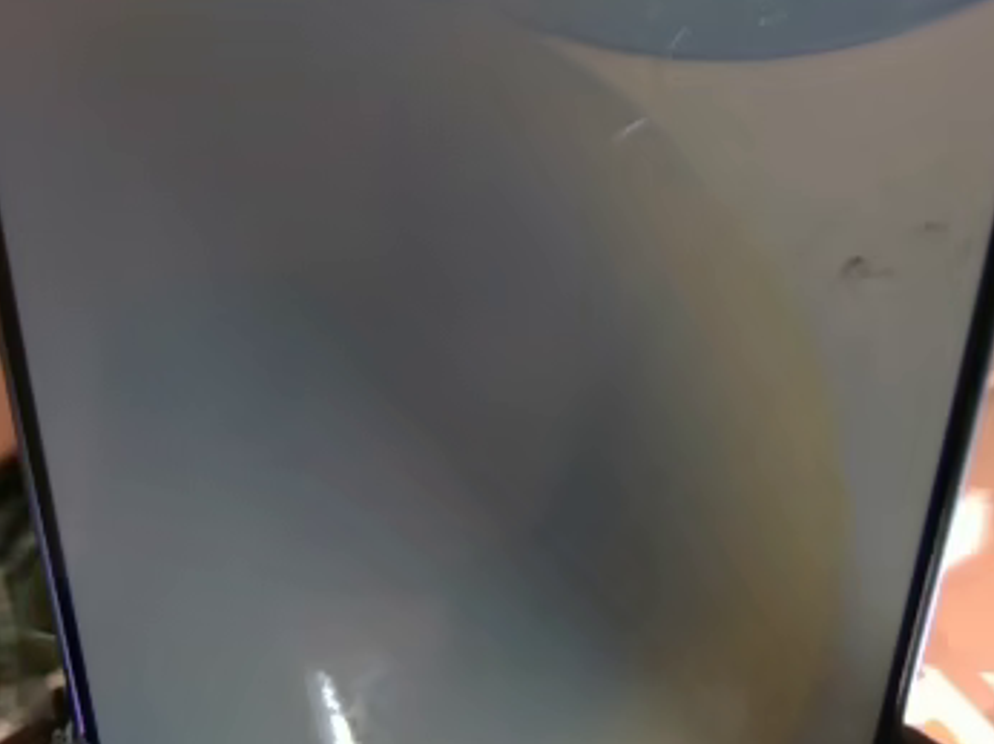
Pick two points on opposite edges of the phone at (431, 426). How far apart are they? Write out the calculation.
Actual span ≈ 7.5 cm
Opposite edges: (18, 426), (972, 426)
Apparent span = 972 - 18 = 954 px
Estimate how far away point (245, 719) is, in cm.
8.4
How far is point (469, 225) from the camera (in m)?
0.067
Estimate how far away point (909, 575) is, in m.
0.077
